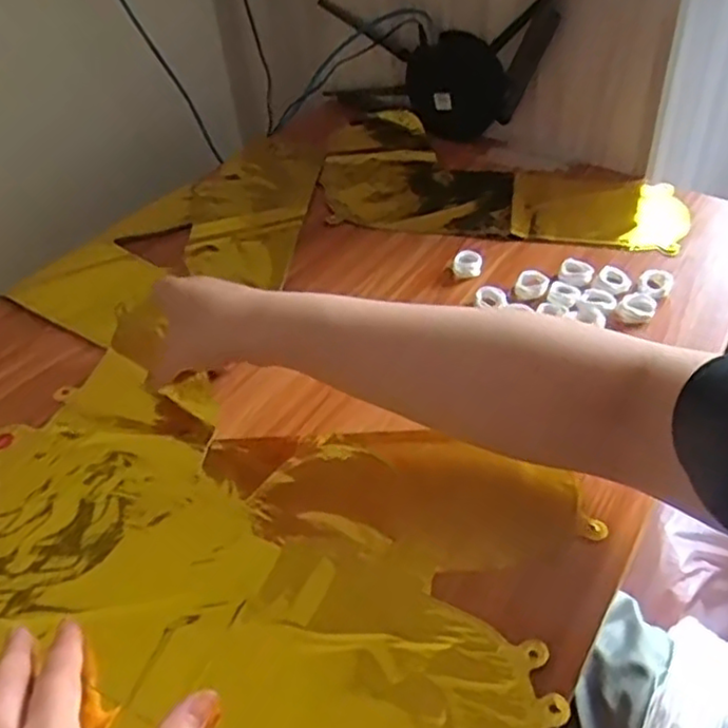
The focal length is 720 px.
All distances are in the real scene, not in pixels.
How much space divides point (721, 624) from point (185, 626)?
0.871 meters

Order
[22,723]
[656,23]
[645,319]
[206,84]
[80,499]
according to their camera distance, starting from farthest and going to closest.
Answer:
[206,84]
[656,23]
[645,319]
[80,499]
[22,723]

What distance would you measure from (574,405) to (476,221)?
34.4 centimetres

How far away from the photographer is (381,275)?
652mm

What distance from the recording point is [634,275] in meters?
0.629

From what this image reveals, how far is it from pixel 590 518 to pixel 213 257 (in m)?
0.406

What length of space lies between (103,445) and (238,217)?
0.280 meters

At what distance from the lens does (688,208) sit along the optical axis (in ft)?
2.285

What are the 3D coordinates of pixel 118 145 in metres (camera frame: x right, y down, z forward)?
(-0.291, -0.263, 0.889)

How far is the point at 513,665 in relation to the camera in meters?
0.386

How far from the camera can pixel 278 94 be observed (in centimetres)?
96.5

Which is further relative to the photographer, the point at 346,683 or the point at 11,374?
the point at 11,374

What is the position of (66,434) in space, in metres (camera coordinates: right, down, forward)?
(-0.207, 0.048, 0.534)

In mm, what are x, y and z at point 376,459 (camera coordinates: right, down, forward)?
(9, 64, 491)

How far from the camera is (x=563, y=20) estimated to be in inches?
27.73

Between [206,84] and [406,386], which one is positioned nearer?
[406,386]

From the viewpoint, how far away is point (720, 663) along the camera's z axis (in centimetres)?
58.1

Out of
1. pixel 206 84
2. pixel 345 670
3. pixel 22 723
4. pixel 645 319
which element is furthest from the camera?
pixel 206 84

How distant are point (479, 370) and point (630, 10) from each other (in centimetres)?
48.2

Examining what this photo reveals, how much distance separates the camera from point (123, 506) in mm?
485

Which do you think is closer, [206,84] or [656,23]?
[656,23]

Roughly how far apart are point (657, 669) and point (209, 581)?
37.4 cm

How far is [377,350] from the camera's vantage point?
16.50 inches
